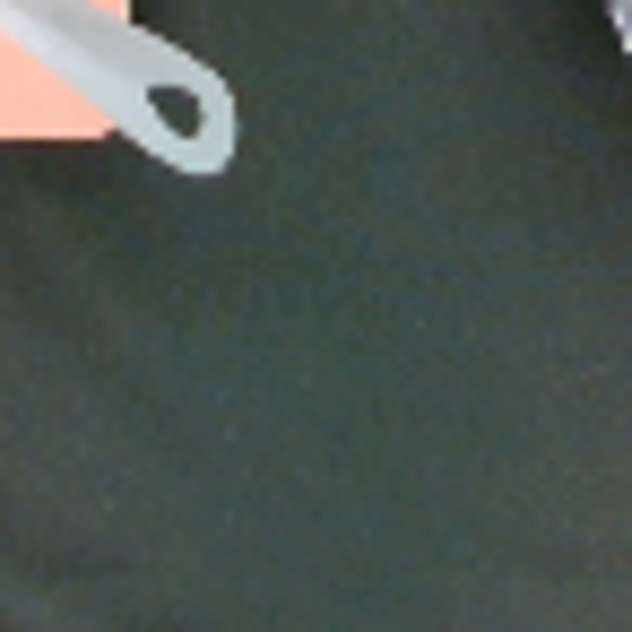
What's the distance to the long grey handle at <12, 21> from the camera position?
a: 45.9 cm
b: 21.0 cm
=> b
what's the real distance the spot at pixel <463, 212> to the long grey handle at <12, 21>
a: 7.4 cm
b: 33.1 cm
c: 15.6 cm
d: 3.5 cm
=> c
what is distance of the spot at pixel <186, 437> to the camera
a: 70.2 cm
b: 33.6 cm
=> b
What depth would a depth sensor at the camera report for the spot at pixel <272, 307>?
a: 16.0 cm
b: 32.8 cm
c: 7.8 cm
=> b
